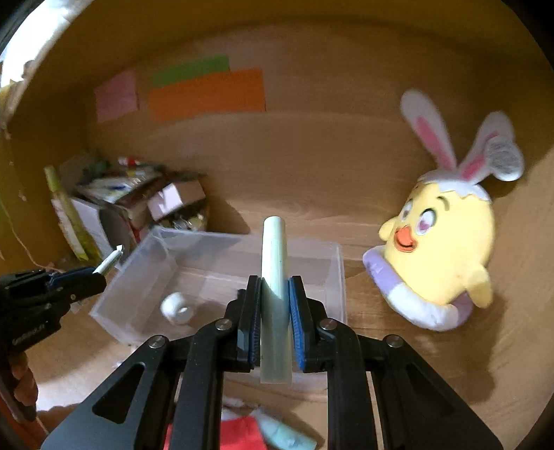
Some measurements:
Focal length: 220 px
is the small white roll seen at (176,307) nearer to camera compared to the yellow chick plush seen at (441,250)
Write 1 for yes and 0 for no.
0
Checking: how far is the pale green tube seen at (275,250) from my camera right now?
around 12.8 centimeters
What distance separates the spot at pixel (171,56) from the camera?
around 22.9 centimeters
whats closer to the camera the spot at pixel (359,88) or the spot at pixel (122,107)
the spot at pixel (359,88)
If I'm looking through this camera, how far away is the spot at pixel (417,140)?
around 23.1 centimeters
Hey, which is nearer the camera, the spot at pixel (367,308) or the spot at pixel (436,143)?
the spot at pixel (436,143)
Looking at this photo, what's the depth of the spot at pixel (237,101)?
around 26.3 centimeters
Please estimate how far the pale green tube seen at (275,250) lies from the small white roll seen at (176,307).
around 16.6 centimeters
